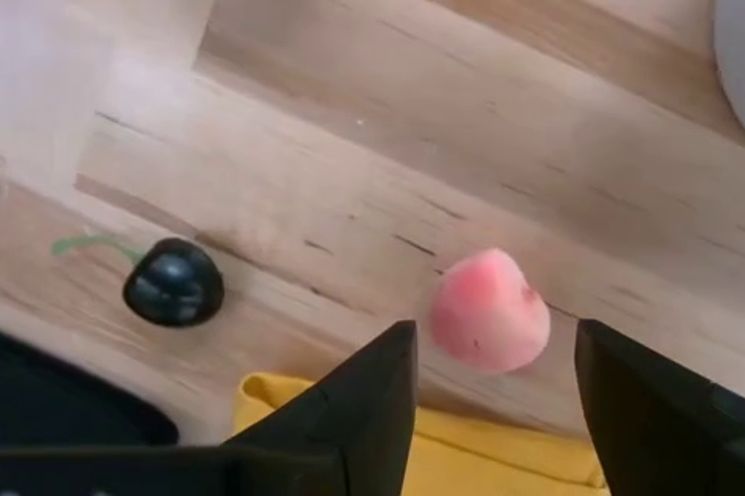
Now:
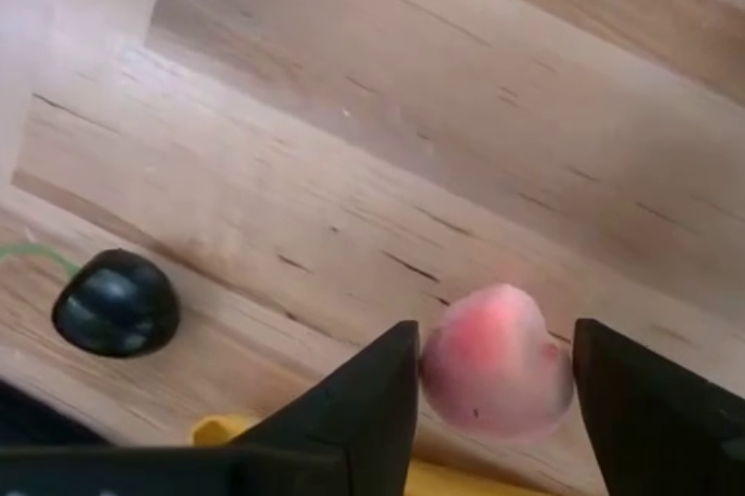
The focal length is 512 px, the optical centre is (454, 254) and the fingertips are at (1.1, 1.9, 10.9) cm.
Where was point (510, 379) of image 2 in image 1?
[502, 320]
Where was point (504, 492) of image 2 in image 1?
[495, 426]
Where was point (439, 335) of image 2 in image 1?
[444, 292]
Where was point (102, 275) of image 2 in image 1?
[164, 258]
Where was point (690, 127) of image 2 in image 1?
[630, 128]
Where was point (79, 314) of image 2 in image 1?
[145, 290]
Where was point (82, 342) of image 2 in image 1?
[146, 313]
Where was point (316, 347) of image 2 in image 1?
[335, 316]
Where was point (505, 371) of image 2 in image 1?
[499, 315]
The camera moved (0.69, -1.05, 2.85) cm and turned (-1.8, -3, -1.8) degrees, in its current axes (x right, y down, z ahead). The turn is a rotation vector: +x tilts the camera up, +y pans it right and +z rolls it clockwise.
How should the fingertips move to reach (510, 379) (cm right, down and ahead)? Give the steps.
Match in image 1: (502, 320)
Lens distortion: small
Without the rotation = (502, 320) rotated by (1.8, 3, 1.8) degrees = (527, 306)
Disparity in y = 306 - 379 = -73 px
Pixels from centre = 306 - 254 = 52 px
Depth = (focal length · move down - pixels from centre · move ahead) / disparity = (512 · (-1.05) - 52 · 2.85) / (-73) = (-537.6 - 148.2) / (-73) = -685.8 / (-73) = 9.4 cm
Right of the camera = (x - centre x) · depth / focal length = (510 - 454) · 9.4 / 512 = 1.0 cm
Down from the camera = (y - centre y) · depth / focal length = (379 - 254) · 9.4 / 512 = 2.3 cm
From the fingertips = (right, down, depth) - fingertips = (1.0, 2.3, 9.4) - (1.1, 1.9, 10.9) = (-0.1, 0.4, -1.5) cm
Between the fingers? yes
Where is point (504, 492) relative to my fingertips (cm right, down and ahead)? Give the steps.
Match in image 1: (495, 426)
Lens distortion: small
Without the rotation = (495, 426) rotated by (1.8, 3, 1.8) degrees = (516, 411)
Disparity in y = 411 - 492 = -81 px
Pixels from centre = 411 - 254 = 157 px
Depth = (focal length · move down - pixels from centre · move ahead) / disparity = (512 · (-1.05) - 157 · 2.85) / (-81) = (-537.6 - 447.45) / (-81) = -985.05 / (-81) = 12.2 cm
Right of the camera = (x - centre x) · depth / focal length = (504 - 454) · 12.2 / 512 = 1.2 cm
Down from the camera = (y - centre y) · depth / focal length = (492 - 254) · 12.2 / 512 = 5.7 cm
From the fingertips = (right, down, depth) - fingertips = (1.2, 5.7, 12.2) - (1.1, 1.9, 10.9) = (0.1, 3.8, 1.3) cm
Between the fingers? no
